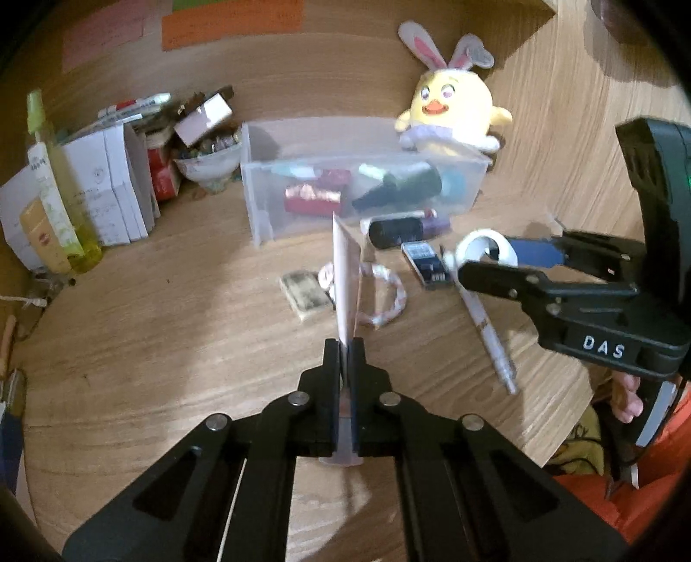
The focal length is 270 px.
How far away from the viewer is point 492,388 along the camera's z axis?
5.61 inches

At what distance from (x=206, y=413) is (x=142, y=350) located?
0.07 m

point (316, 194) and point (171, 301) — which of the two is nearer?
point (171, 301)

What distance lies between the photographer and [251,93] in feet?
1.02

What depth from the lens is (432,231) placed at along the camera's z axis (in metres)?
0.24

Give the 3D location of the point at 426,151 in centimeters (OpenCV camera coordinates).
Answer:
(12.2, -19.3, 35.5)

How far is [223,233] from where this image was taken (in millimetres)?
240

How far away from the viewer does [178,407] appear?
0.12m

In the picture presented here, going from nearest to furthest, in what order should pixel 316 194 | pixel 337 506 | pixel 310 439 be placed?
pixel 310 439
pixel 337 506
pixel 316 194

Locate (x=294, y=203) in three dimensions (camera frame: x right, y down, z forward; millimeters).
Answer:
(-43, -64, 214)

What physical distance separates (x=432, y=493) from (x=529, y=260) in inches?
6.53

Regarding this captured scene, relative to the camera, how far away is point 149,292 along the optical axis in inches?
7.14

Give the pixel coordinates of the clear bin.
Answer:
(258, 207)

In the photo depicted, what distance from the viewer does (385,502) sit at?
0.319 ft

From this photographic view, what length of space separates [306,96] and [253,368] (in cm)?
40.1

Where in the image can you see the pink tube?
(345, 276)

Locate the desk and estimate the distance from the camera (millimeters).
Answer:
(172,346), 151 millimeters

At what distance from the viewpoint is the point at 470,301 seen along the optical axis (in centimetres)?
18.6

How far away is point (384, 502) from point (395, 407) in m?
0.08

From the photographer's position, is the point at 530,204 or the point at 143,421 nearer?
the point at 143,421
